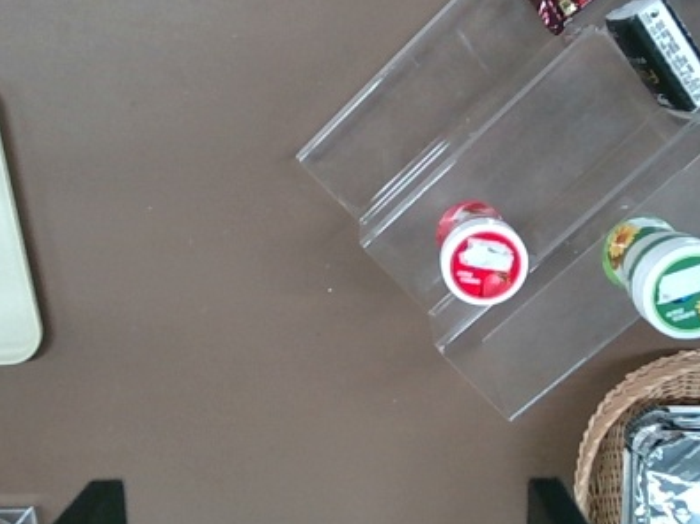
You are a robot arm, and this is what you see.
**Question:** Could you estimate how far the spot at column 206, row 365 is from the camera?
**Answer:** approximately 0.653 m

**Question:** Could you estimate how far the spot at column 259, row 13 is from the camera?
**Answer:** approximately 0.560 m

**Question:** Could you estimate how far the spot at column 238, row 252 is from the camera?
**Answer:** approximately 0.619 m

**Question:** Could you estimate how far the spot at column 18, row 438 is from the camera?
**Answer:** approximately 0.689 m

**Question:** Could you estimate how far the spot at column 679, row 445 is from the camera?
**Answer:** approximately 0.592 m

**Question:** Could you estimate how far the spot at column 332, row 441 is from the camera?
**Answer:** approximately 0.667 m

